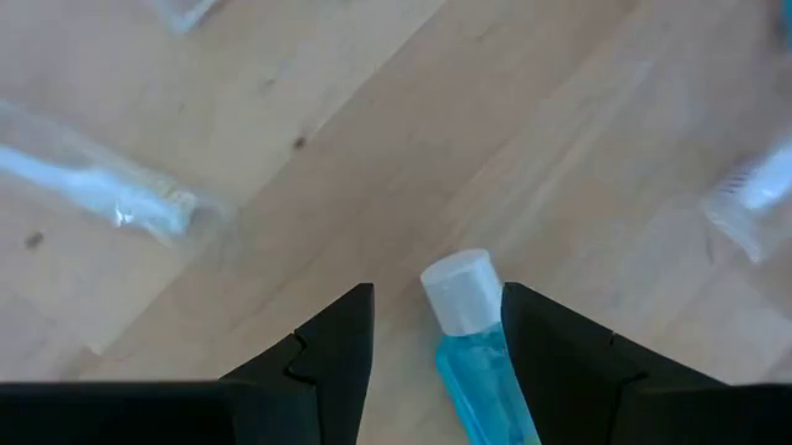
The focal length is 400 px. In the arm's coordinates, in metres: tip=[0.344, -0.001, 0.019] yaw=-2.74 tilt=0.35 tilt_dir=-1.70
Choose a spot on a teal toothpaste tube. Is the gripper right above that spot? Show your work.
Teal toothpaste tube: at (477, 346)
Where the gripper would land: (421, 284)
Gap right in the image ~ 0.016 m
Gap up in the image ~ -0.019 m
Image right, in the arm's axes = (cos(yaw), sin(yaw)) = (cos(-2.74), sin(-2.74)) = (-0.920, -0.391)
Image up, in the arm's axes = (-sin(yaw), cos(yaw)) = (0.391, -0.920)
Move = gap right * image right + gap up * image up = 0.016 * (-0.920, -0.391) + (-0.019) * (0.391, -0.920) = (-0.022, 0.011) m
Target = tip + move = (0.344, -0.001) + (-0.022, 0.011) = (0.322, 0.010) m
Length of the move = sqrt((-0.022)**2 + 0.011**2) = 0.025 m
Lined up (within 0.02 m)? 0.025 >= 0.02, so no
